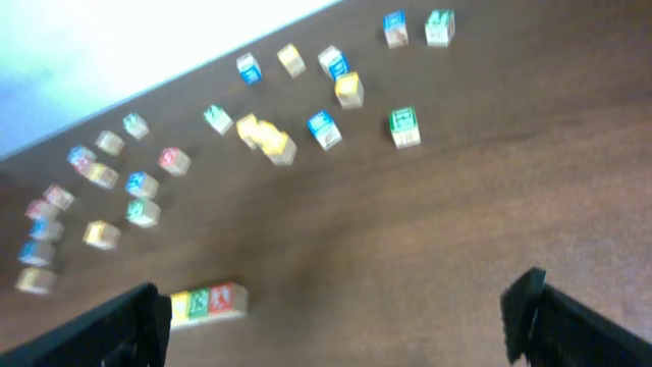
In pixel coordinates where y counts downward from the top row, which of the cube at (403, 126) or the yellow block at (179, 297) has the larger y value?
the yellow block
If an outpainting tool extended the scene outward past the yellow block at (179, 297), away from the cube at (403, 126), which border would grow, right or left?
left
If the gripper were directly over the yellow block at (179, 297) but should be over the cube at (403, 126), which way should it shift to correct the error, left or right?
right
